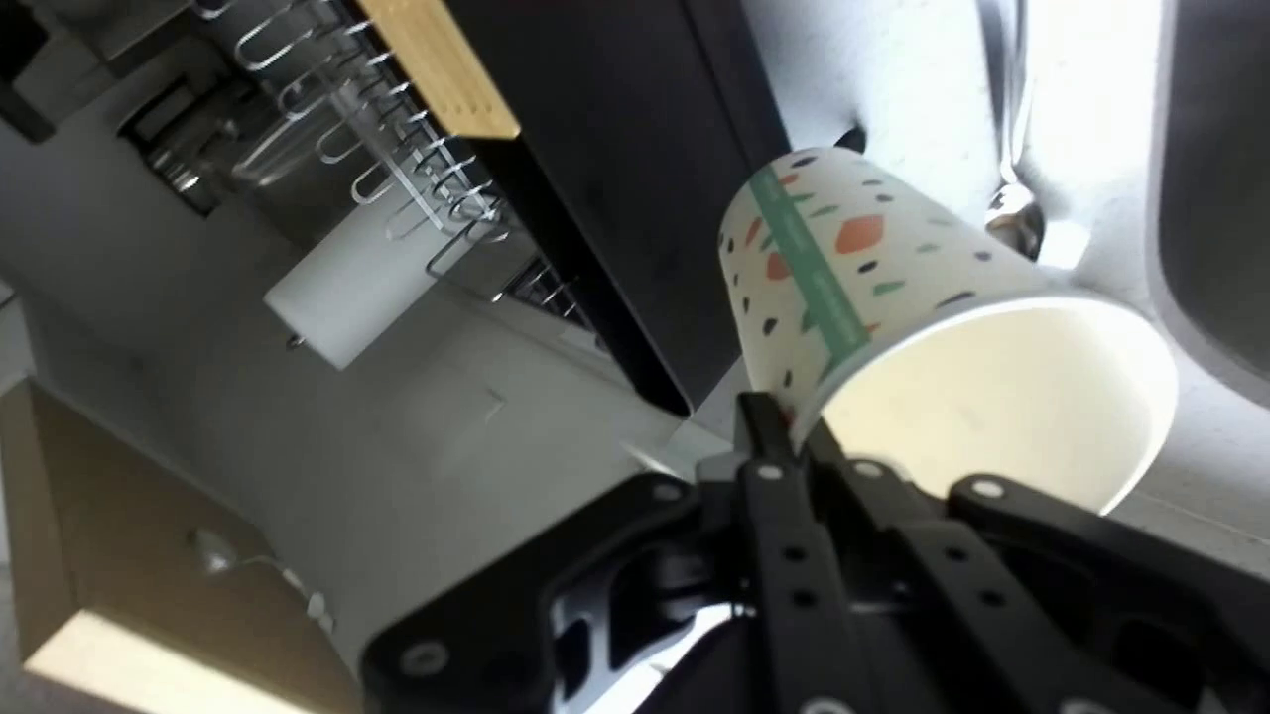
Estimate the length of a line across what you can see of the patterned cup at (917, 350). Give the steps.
Physical size ≈ 12.2 cm
Endpoints: (719, 237), (1139, 477)
Size in pixels = √((1139 − 719)² + (477 − 237)²) = 484 px
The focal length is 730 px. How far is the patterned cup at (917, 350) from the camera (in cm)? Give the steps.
Distance from the camera = focal length × physical size ÷ size in pixels = 730 × 12.2 ÷ 484 = 18.4 cm
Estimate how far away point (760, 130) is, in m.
0.371
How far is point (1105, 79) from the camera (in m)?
0.320
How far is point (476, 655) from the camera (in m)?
0.085
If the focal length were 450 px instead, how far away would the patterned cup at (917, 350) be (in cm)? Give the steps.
Distance from the camera = focal length × physical size ÷ size in pixels = 450 × 12.2 ÷ 484 = 11.3 cm
